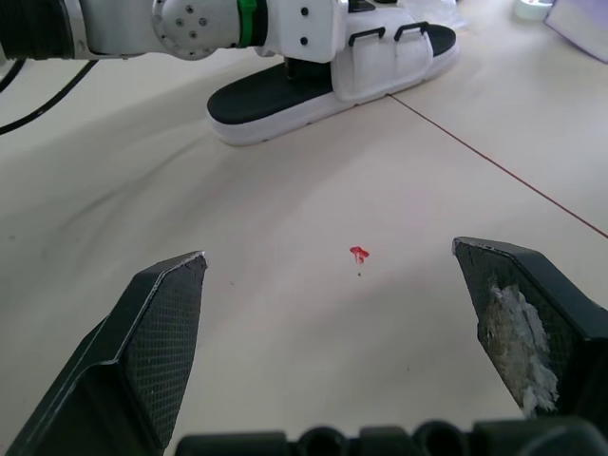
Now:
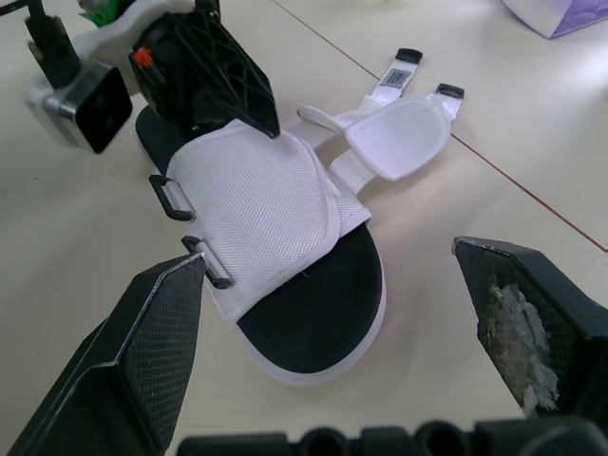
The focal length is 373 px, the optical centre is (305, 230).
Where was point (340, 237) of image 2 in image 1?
moved
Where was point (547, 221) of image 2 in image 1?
out of view
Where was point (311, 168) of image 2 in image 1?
moved
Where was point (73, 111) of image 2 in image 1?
moved
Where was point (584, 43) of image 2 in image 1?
out of view
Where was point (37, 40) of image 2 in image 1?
moved
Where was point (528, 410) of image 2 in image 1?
on the gripper
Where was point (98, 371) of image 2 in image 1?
on the gripper
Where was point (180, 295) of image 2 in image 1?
on the gripper
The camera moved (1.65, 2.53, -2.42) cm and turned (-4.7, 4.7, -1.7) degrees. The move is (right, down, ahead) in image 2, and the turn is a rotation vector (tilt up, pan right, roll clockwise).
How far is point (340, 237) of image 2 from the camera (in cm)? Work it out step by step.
In image 1: it moved, so can't triangulate
Depth by eye ≈ 19.6 cm
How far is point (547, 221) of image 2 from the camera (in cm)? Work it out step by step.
In image 1: out of view, so can't triangulate
Depth by eye ≈ 24.8 cm
